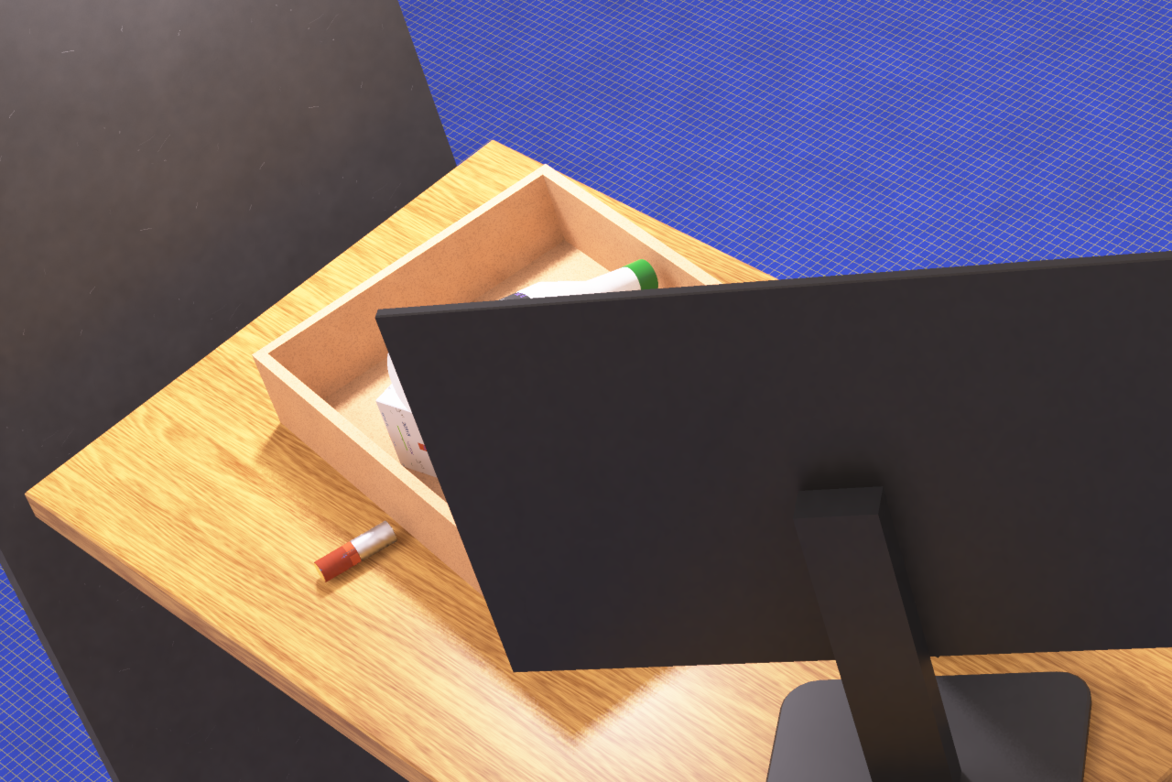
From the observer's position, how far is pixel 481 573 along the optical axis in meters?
2.269

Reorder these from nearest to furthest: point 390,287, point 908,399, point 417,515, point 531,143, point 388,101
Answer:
1. point 908,399
2. point 417,515
3. point 390,287
4. point 388,101
5. point 531,143

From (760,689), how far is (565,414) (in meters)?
0.369

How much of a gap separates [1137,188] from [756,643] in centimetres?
190.7

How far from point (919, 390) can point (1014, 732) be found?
1.146 ft

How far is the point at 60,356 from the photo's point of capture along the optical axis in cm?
291.5

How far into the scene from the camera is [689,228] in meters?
4.210

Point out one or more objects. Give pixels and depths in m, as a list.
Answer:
- battery (355,551): 2.630 m

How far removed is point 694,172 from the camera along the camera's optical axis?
4293 millimetres

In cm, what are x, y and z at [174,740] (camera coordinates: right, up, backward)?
(-38.3, -32.5, -316.8)

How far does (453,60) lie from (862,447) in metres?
2.568

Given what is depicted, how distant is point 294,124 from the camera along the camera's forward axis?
299.3 centimetres

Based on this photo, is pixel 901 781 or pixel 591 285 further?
pixel 591 285

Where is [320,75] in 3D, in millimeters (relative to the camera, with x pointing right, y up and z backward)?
(-233, 277, -2992)

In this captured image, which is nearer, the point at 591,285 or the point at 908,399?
the point at 908,399

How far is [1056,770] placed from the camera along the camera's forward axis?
2.289 metres

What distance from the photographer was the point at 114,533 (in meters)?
2.745

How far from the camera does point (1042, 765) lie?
2295 mm
